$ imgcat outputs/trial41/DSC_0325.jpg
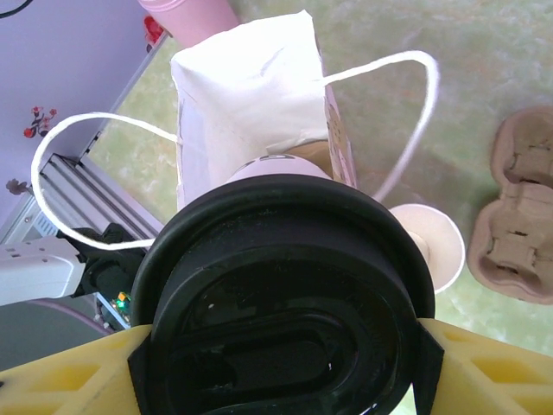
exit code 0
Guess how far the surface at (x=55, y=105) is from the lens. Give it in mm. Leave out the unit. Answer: 614
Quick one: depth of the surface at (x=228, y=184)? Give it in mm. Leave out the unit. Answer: 87
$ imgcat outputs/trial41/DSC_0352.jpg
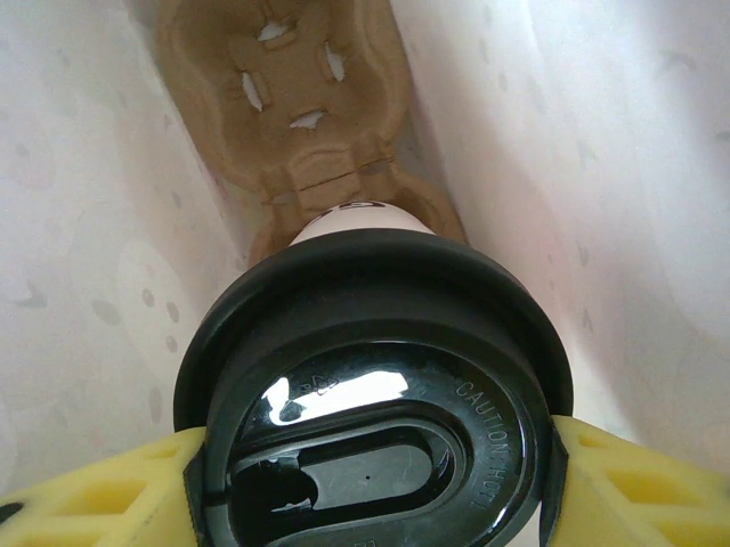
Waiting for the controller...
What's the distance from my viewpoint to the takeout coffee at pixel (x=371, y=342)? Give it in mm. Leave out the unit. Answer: 74
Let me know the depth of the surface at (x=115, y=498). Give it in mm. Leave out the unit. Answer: 70
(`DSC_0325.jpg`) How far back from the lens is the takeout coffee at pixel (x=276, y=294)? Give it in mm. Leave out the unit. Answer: 79
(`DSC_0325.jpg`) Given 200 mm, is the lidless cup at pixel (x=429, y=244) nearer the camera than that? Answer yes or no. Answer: no
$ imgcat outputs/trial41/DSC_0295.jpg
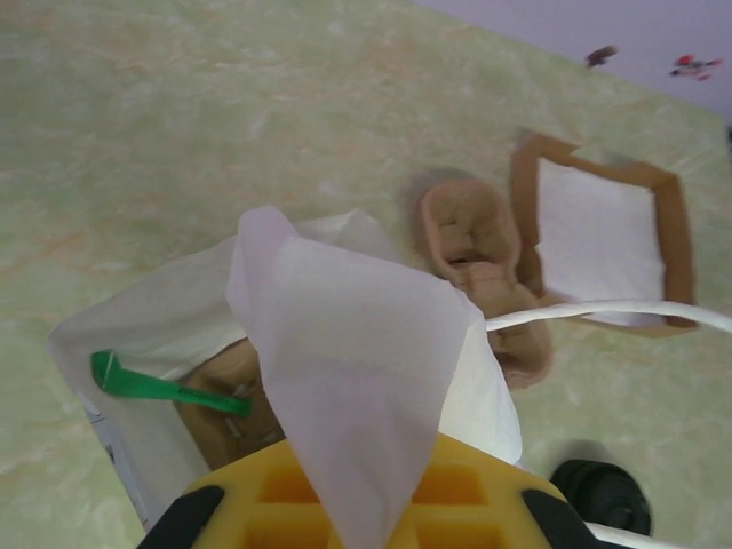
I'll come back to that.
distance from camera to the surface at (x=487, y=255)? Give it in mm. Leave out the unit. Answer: 485
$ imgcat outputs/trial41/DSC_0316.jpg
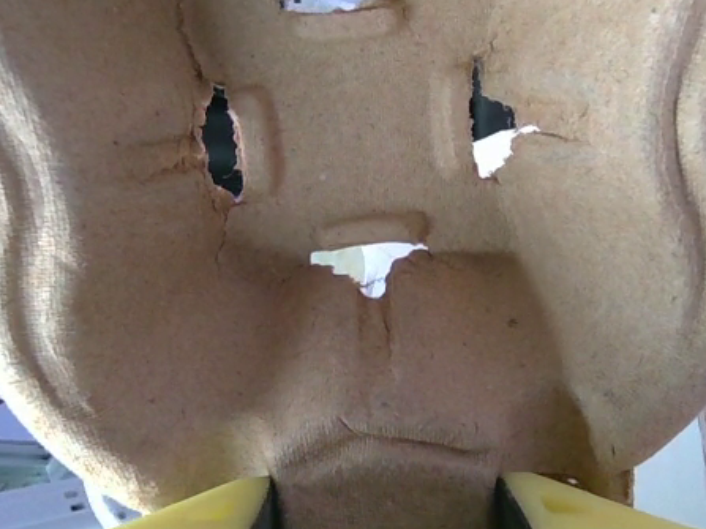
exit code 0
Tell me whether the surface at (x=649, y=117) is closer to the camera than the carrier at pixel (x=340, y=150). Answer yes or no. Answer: yes
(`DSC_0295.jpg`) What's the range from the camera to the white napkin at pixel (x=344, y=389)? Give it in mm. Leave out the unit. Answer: 67
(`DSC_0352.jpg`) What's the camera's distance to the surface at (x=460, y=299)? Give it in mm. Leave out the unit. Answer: 85
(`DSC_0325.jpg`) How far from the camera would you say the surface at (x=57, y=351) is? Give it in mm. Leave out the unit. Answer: 573
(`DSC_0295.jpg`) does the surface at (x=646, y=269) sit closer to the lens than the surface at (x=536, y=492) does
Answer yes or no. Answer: no
